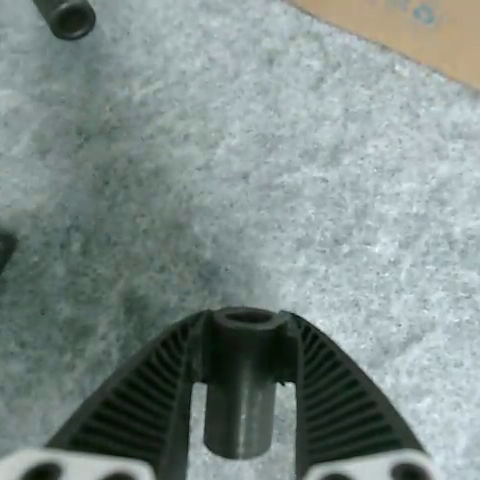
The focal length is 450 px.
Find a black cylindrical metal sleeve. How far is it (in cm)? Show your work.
Pixel: (71, 19)
Endpoints: (46, 20), (95, 20)
Size in the image = 95 − 46 = 49 px
Real size ≈ 1.7 cm
Distance from the camera = focal length × real size ÷ size in the image = 450 × 1.7 ÷ 49 = 15.6 cm
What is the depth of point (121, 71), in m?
0.173
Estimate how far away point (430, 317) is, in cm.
15.5
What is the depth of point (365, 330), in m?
0.155
